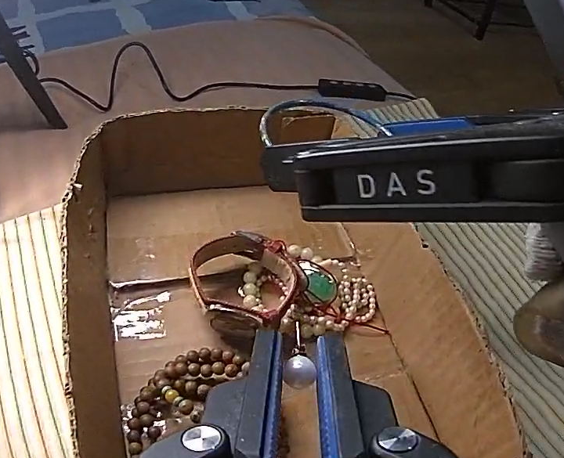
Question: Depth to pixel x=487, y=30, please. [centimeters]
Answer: Around 169.0 cm.

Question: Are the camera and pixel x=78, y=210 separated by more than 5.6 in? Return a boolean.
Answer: True

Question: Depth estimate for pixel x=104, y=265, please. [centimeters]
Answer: Around 26.9 cm.

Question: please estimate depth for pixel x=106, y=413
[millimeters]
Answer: Around 195 mm.

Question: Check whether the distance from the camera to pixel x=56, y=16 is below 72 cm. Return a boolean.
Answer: True

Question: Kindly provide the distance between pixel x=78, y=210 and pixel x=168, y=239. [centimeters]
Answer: Around 6.6 cm.

